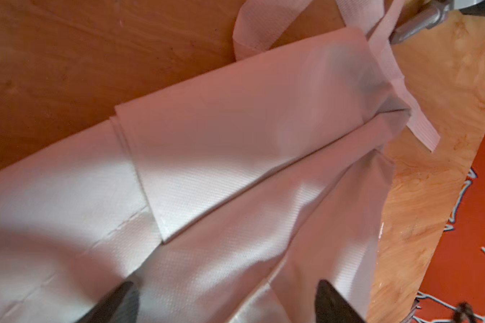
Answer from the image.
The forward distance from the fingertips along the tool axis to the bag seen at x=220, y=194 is 2.9 centimetres.
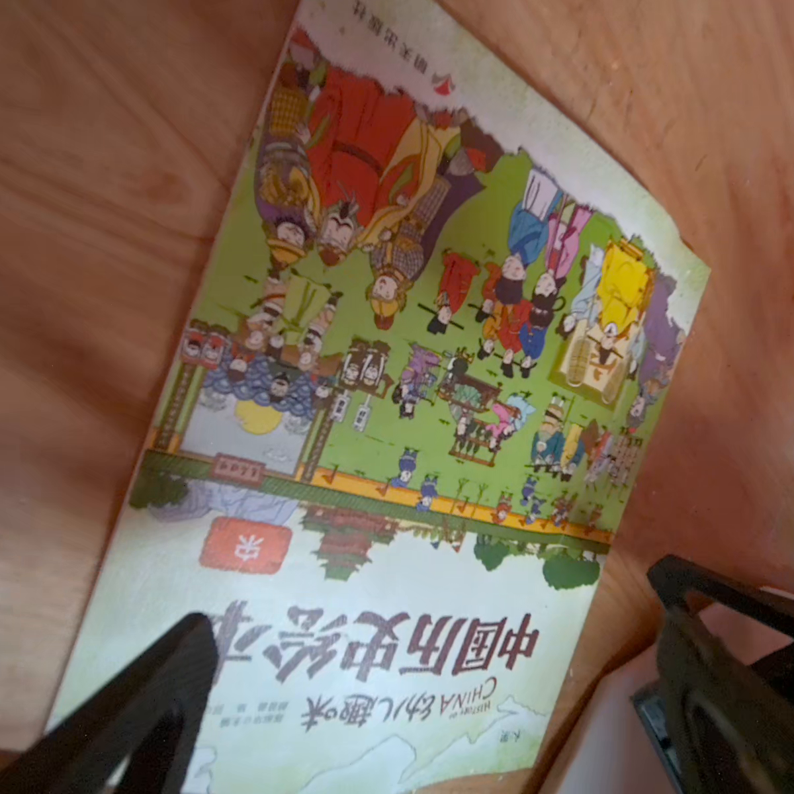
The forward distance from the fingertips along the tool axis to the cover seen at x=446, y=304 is 7.1 centimetres.
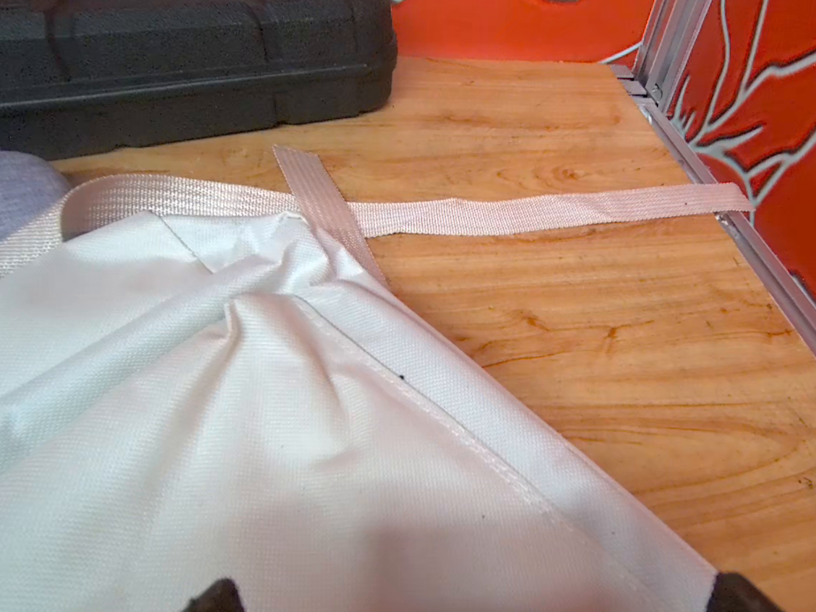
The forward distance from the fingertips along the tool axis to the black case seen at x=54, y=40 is 20.0 centimetres.
